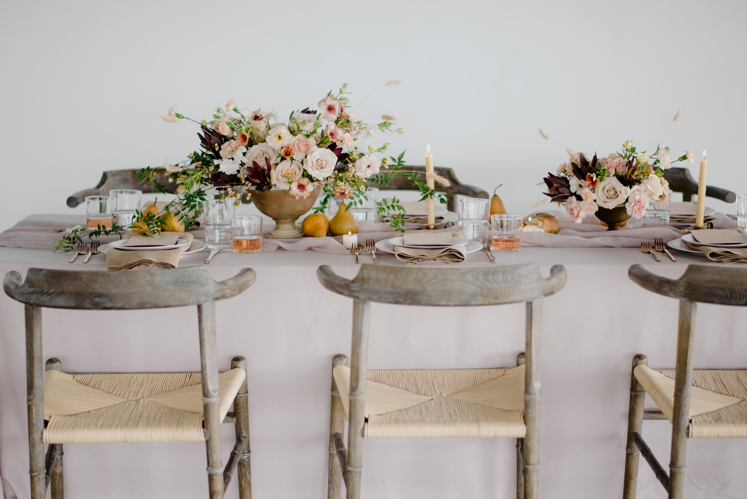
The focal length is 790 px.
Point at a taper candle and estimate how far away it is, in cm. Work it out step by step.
Position in the image: (430, 185)
Opposite edges: (428, 144), (432, 225)
Span in pixels = sqrt((432 - 428)^2 + (225 - 144)^2) = 81 px
Actual span: about 21.3 cm
Depth = focal length * actual span / span in pixels = 790 * 21.3 / 81 = 207.7 cm
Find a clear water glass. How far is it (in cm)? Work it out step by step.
Position in the image: (217, 223)
Opposite edges: (217, 249), (218, 199)
Span in pixels = sqrt((218 - 217)^2 + (249 - 199)^2) = 50 px
Actual span: about 13.0 cm
Depth = focal length * actual span / span in pixels = 790 * 13.0 / 50 = 205.4 cm
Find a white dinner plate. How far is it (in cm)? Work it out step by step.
Position in the image: (391, 249)
Opposite edges: (376, 246), (482, 246)
Span in pixels = 482 - 376 = 106 px
Actual span: about 27.0 cm
Depth = focal length * actual span / span in pixels = 790 * 27.0 / 106 = 201.2 cm
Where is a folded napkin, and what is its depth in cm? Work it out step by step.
Position in the image: (146, 256)
Opposite edges: (106, 261), (191, 246)
Span in pixels = sqrt((191 - 106)^2 + (261 - 246)^2) = 86 px
Actual span: about 20.5 cm
Depth = focal length * actual span / span in pixels = 790 * 20.5 / 86 = 188.3 cm
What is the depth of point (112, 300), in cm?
150.3
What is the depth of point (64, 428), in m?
1.644
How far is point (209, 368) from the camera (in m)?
1.612
